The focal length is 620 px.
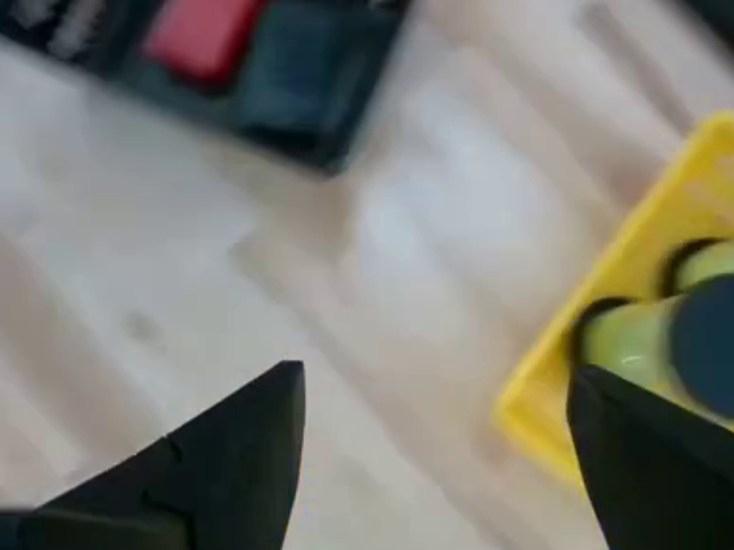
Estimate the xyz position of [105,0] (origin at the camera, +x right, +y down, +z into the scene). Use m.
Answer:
(-0.123, -0.129, 0.292)

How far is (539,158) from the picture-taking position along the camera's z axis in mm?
295

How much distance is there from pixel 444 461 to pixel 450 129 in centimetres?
15.5

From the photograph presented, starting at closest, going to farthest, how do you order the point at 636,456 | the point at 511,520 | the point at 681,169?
the point at 636,456 < the point at 681,169 < the point at 511,520

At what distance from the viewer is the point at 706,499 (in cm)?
6.7

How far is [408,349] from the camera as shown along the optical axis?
0.923 feet

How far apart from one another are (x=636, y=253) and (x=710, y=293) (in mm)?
103

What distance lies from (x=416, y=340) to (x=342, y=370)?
3.6cm

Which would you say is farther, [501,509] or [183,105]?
[183,105]

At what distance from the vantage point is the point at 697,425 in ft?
0.259

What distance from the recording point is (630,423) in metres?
0.083

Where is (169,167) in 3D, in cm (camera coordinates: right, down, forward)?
(-9.3, -5.0, 29.3)

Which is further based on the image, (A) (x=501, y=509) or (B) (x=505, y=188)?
(B) (x=505, y=188)

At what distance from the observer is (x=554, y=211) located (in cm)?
29.2

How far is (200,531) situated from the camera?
0.202 feet

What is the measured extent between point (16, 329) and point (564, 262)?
0.254m

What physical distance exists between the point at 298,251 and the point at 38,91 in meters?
0.147

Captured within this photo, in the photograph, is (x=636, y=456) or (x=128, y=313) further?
(x=128, y=313)

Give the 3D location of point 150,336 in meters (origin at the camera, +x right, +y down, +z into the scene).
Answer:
(-0.098, 0.028, 0.281)

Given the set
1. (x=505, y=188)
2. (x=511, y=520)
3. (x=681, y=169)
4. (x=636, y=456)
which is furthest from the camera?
(x=505, y=188)

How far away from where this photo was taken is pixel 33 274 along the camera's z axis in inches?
11.21

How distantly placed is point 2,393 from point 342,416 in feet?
0.499

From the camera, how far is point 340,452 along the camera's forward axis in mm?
274
